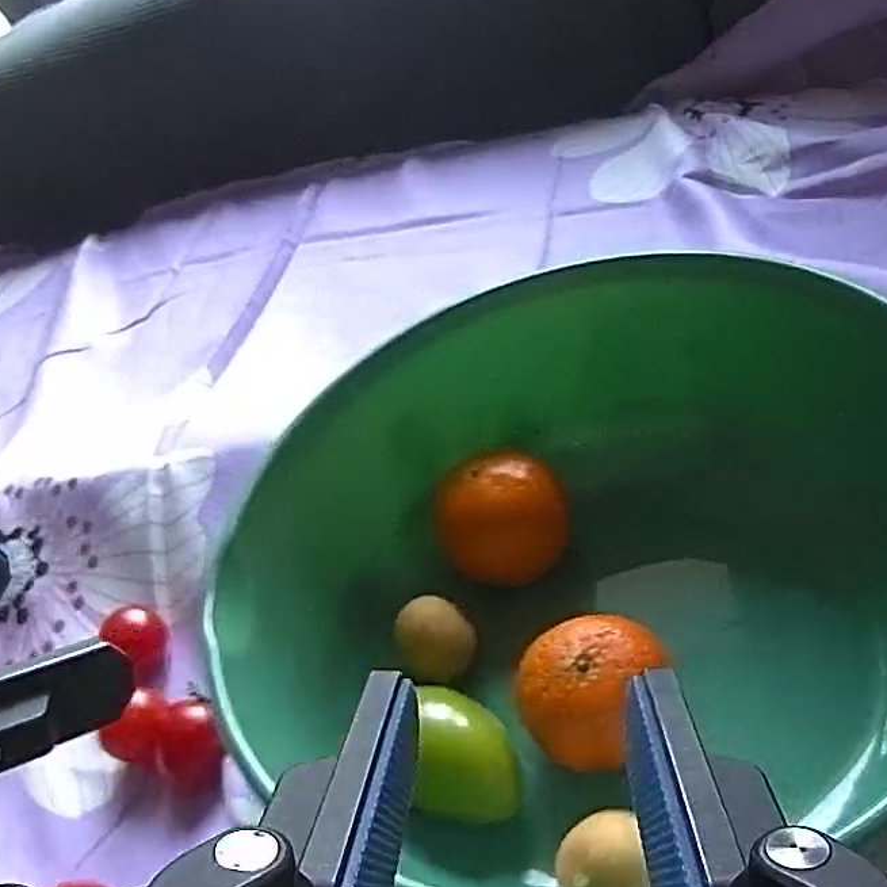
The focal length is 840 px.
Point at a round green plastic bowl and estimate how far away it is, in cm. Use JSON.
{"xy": [886, 497], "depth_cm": 23.4}
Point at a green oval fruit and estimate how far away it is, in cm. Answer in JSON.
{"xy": [469, 772], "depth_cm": 20.9}
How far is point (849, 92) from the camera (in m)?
0.481
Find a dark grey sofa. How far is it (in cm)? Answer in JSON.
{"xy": [331, 10], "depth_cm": 54.9}
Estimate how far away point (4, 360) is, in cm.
51.1
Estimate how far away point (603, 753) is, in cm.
20.8
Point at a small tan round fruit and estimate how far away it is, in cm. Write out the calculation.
Position in the image: (435, 637)
Edge pixels: (401, 608), (466, 673)
Size in the image = sqrt((466 - 401)^2 + (673 - 608)^2) = 92 px
Real size: about 2.8 cm
Distance from the camera = focal length * real size / size in the image = 840 * 2.8 / 92 = 25.6 cm
